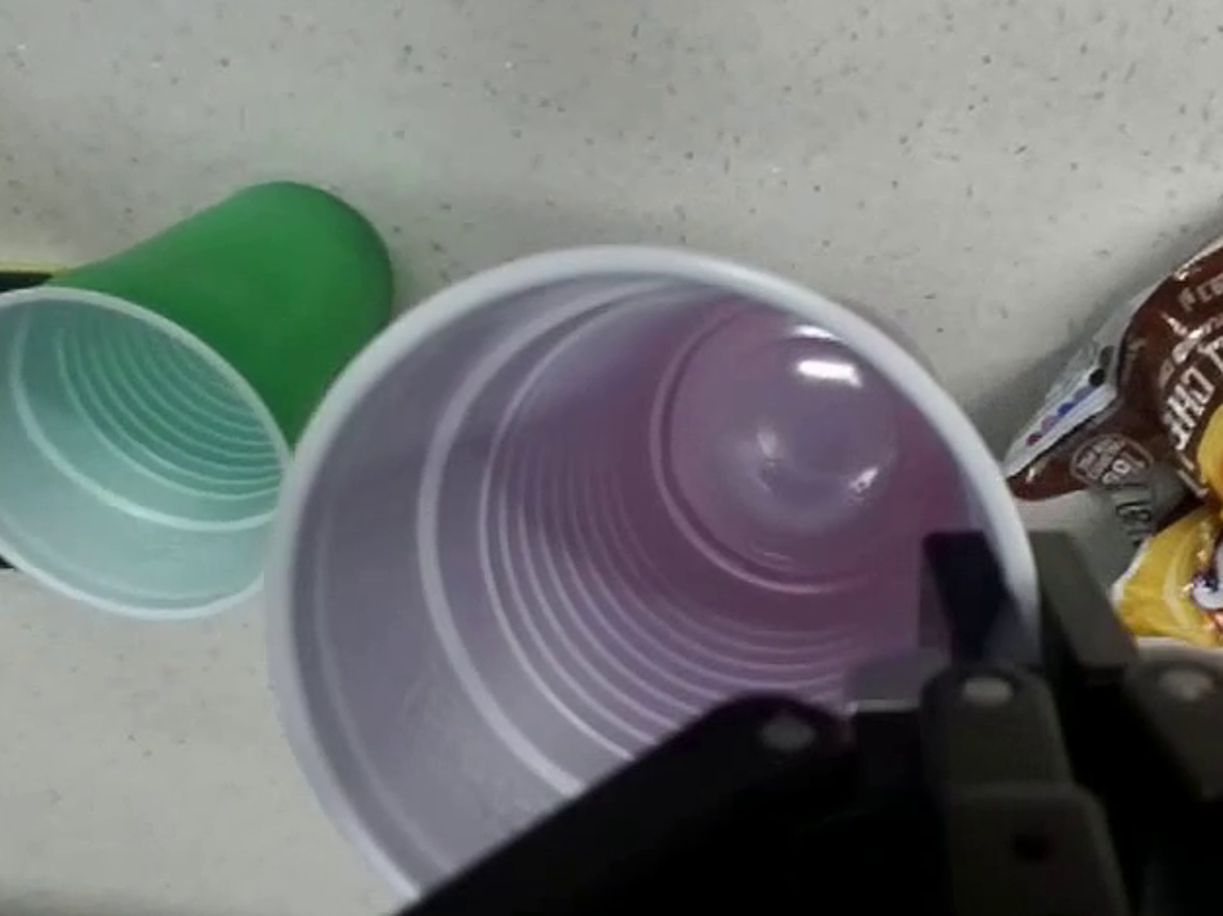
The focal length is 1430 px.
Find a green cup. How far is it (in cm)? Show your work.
Pixel: (120, 389)
Endpoints: (38, 579), (227, 199)
Apparent size = √((227 - 38)² + (579 - 199)²) = 424 px
Real size ≈ 11.2 cm
Distance from the camera = focal length × real size / apparent size = 1430 × 11.2 / 424 = 37.8 cm
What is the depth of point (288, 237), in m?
0.391
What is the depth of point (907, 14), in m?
0.383
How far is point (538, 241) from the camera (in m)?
0.434
